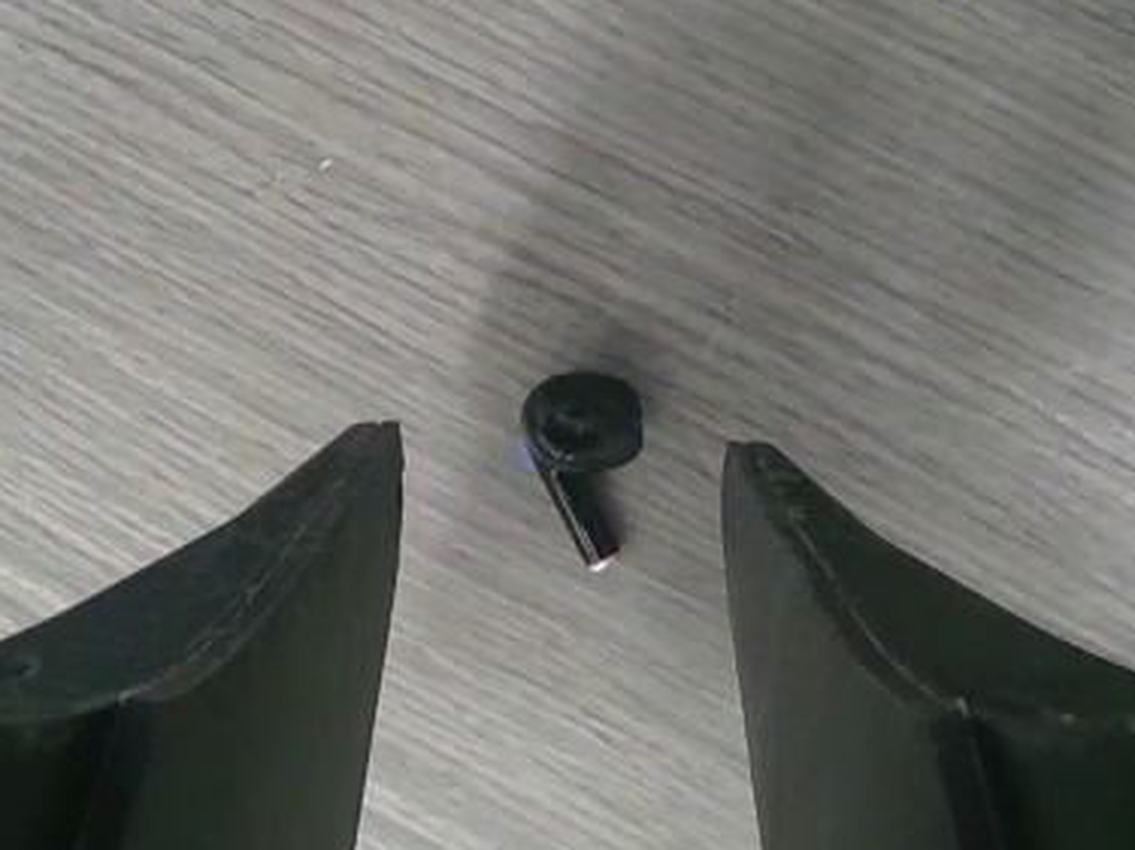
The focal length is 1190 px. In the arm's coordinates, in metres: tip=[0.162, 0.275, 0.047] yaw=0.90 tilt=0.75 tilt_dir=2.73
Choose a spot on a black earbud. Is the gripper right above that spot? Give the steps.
Black earbud: pixel (579, 415)
Going straight down, the gripper lands at: (599, 423)
Gap right in the picture ≈ -0.003 m
Gap up in the picture ≈ 0.002 m
Picture right, in the arm's axes = (cos(yaw), sin(yaw)) = (cos(0.90), sin(0.90)) = (0.622, 0.783)
Picture up, in the arm's axes = (-sin(yaw), cos(yaw)) = (-0.783, 0.622)
Move = gap right × picture right + gap up × picture up = -0.003 × (0.622, 0.783) + 0.002 × (-0.783, 0.622) = (-0.003, -0.001) m
Goal = tip + move = (0.162, 0.275) + (-0.003, -0.001) = (0.159, 0.274) m
Length of the move = √((-0.003)² + (-0.001)²) = 0.003 m
Lined up (within 0.02 m)? 0.003 < 0.02, so yes
